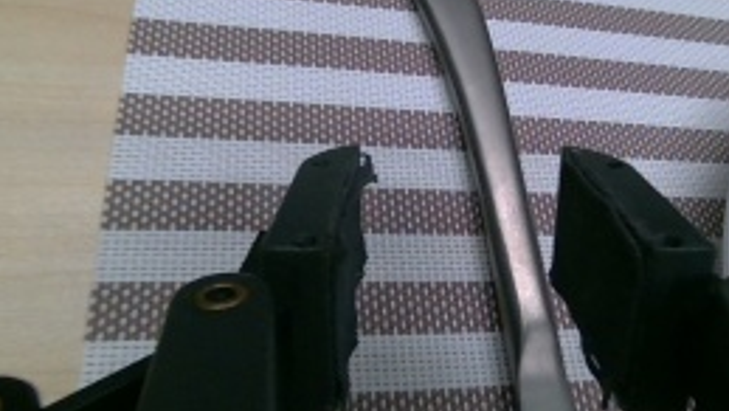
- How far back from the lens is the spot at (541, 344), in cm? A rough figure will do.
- It's about 13 centimetres away.
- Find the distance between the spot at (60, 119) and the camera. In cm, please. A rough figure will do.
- Estimated at 14 centimetres.
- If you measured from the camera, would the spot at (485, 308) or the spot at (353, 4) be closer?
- The spot at (485, 308) is closer.
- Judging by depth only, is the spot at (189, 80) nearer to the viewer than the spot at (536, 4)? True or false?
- True.
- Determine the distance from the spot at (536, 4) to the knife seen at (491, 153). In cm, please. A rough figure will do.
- ~6 centimetres
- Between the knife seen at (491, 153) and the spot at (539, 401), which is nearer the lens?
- The spot at (539, 401) is nearer the lens.
